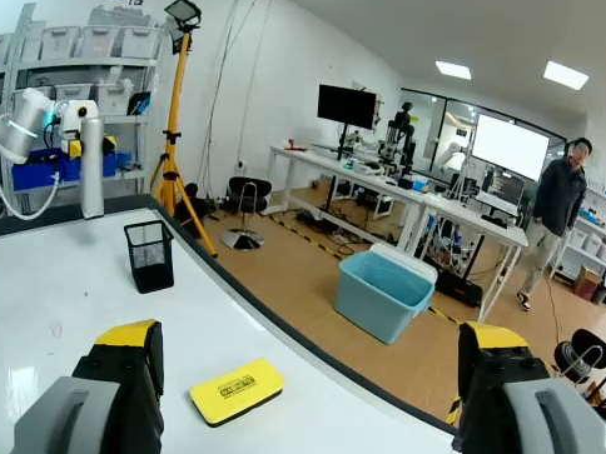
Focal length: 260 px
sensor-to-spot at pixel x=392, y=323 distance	1.3 m.
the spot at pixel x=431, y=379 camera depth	1.1 m.
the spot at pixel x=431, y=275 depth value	1.6 m.
